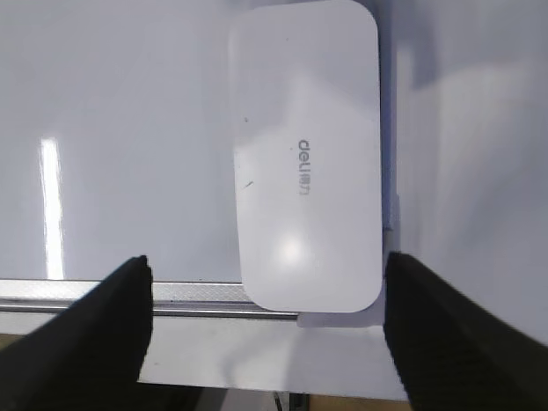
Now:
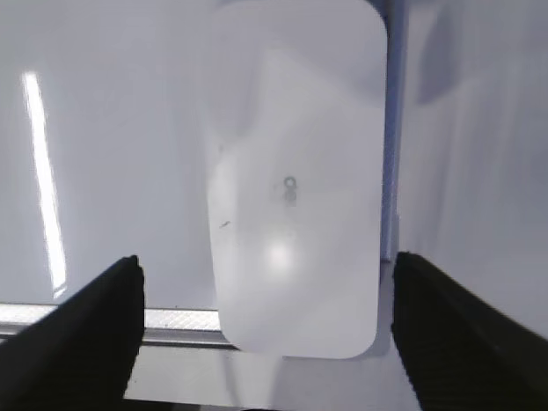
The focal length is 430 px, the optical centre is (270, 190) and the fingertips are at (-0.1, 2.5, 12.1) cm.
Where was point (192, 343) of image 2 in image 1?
[215, 311]
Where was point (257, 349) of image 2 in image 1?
[277, 301]
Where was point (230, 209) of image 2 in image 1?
[252, 173]
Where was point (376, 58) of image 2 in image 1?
[369, 52]
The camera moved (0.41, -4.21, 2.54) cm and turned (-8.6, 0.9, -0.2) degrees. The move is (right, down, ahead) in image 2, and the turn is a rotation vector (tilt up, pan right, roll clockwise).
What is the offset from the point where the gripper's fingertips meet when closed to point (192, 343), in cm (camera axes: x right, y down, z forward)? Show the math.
Same point in image 1: (215, 311)
Lens distortion: small
Without the rotation = (215, 311) rotated by (8.6, -0.9, 0.2) degrees = (210, 244)
Parallax in y = 244 − 343 = -99 px
Pixels from centre = 244 − 190 = 54 px
Depth = (focal length × move down − pixels from centre × move ahead) / parallax = (430 × (-4.21) − 54 × 2.54) / (-99) = (-1810.3 − 137.16) / (-99) = -1947.46 / (-99) = 19.7 cm
Right of the camera = (x − centre x) × depth / focal length = (192 − 270) × 19.7 / 430 = -3.6 cm
Down from the camera = (y − centre y) × depth / focal length = (343 − 190) × 19.7 / 430 = 7.0 cm
From the fingertips = (right, down, depth) − fingertips = (-3.6, 7.0, 19.7) − (-0.1, 2.5, 12.1) = (-3.5, 4.5, 7.6) cm
Would the fingertips close on that exact spot? no
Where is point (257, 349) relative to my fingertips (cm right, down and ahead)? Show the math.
Same point in image 1: (277, 301)
Lens distortion: small
Without the rotation = (277, 301) rotated by (8.6, -0.9, 0.2) degrees = (270, 234)
Parallax in y = 234 − 349 = -115 px
Pixels from centre = 234 − 190 = 44 px
Depth = (focal length × move down − pixels from centre × move ahead) / parallax = (430 × (-4.21) − 44 × 2.54) / (-115) = (-1810.3 − 111.76) / (-115) = -1922.06 / (-115) = 16.7 cm
Right of the camera = (x − centre x) × depth / focal length = (257 − 270) × 16.7 / 430 = -0.5 cm
Down from the camera = (y − centre y) × depth / focal length = (349 − 190) × 16.7 / 430 = 6.2 cm
From the fingertips = (right, down, depth) − fingertips = (-0.5, 6.2, 16.7) − (-0.1, 2.5, 12.1) = (-0.4, 3.7, 4.6) cm
Would the fingertips close on that exact spot? no
